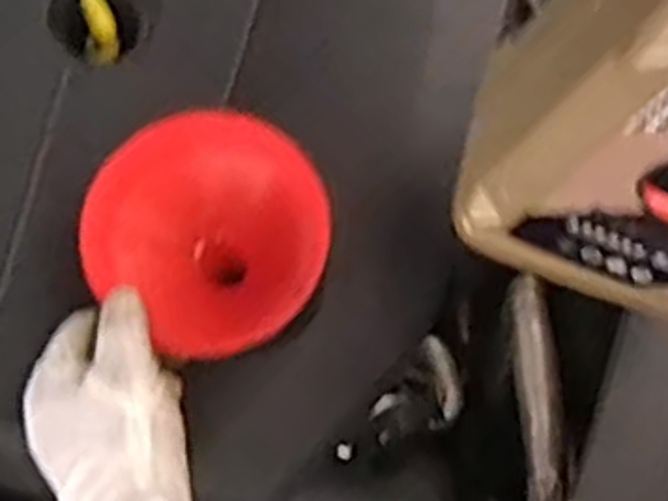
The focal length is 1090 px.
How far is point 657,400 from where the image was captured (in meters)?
0.672

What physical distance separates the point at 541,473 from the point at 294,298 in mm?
262

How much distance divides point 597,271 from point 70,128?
32.0 cm

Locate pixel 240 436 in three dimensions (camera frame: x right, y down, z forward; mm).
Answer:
(-63, 126, 734)

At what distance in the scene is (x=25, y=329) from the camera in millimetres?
617

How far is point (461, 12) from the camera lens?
2.439 ft

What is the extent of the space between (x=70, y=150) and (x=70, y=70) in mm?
50

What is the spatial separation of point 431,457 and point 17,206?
1.185 feet

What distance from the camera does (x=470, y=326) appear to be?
0.995 metres

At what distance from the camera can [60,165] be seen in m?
0.651

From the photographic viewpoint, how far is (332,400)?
77.9cm

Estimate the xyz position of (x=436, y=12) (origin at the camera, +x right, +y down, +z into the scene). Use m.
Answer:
(0.070, -0.160, 0.743)

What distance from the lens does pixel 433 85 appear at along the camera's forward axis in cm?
73.6

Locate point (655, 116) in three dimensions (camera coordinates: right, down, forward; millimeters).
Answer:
(129, -54, 439)

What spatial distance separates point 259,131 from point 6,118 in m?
0.163

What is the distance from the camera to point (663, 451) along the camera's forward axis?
26.24 inches

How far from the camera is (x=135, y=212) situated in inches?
22.79
